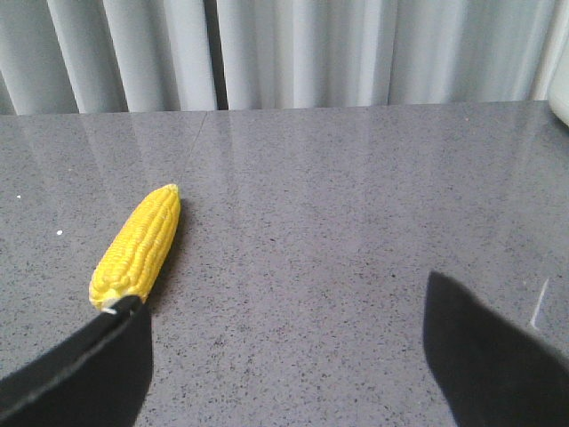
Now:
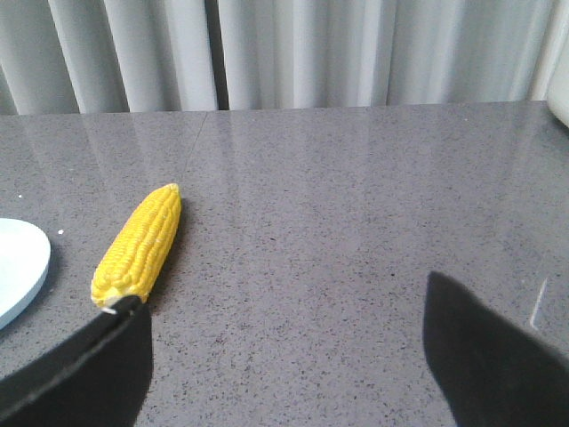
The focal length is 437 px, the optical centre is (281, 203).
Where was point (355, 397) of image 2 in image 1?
[355, 400]
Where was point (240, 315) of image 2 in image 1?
[240, 316]
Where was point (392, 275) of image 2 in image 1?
[393, 276]
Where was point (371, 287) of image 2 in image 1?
[371, 289]
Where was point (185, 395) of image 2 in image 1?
[184, 398]
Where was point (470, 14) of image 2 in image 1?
[471, 14]
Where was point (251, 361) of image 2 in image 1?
[250, 363]
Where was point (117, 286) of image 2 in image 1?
[116, 287]
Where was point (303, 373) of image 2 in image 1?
[303, 375]
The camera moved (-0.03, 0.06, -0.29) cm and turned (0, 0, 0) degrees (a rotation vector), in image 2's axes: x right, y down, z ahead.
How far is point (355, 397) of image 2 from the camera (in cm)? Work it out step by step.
In image 1: (355, 400)
Lens distortion: small
Corrected for the turn = (355, 400) rotated by (0, 0, 0) degrees = (355, 400)
Disparity in y = 400 − 397 = 3 px, too small to triangulate
Estimated depth ≈ 30.9 cm
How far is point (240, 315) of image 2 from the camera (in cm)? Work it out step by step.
In image 1: (240, 316)
Lens distortion: small
Corrected for the turn = (240, 316) rotated by (0, 0, 0) degrees = (240, 316)
Disparity in y = 316 − 315 = 1 px, too small to triangulate
Estimated depth ≈ 37.3 cm
